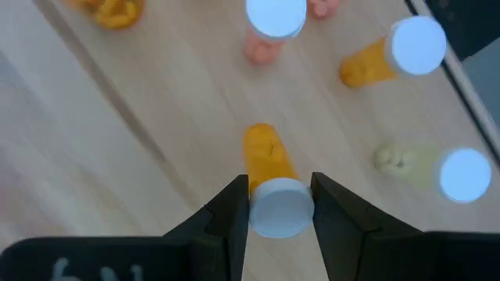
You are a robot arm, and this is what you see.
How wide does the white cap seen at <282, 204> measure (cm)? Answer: It measures about 2.4 centimeters.
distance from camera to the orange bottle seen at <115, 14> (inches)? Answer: About 6.0 inches.
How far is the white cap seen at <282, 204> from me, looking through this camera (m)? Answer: Close to 0.096 meters.
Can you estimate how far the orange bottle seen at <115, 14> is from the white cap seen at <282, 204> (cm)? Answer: My estimate is 14.9 centimeters.
